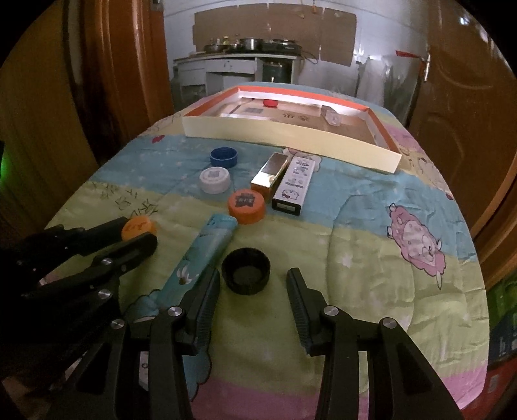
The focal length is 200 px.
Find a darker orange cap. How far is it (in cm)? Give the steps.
Pixel: (246, 207)
Edge pixels: (228, 209), (265, 204)
Span in pixels = sqrt((265 - 228)^2 + (209 - 204)^2) = 37 px
True span: about 2.9 cm
Distance from the camera = focal length * true span / span in pixels = 200 * 2.9 / 37 = 15.7 cm
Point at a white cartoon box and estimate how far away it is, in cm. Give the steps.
Pixel: (295, 184)
Edge pixels: (281, 180), (307, 189)
Span in pixels = sqrt((307 - 281)^2 + (189 - 180)^2) = 28 px
True span: about 2.5 cm
Distance from the camera = focal length * true span / span in pixels = 200 * 2.5 / 28 = 17.9 cm
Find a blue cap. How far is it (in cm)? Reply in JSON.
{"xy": [224, 156], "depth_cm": 21.2}
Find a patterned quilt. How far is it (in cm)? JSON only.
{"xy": [371, 259], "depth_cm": 13.2}
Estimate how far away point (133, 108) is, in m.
0.258
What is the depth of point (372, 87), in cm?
98.5
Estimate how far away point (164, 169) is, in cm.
20.6
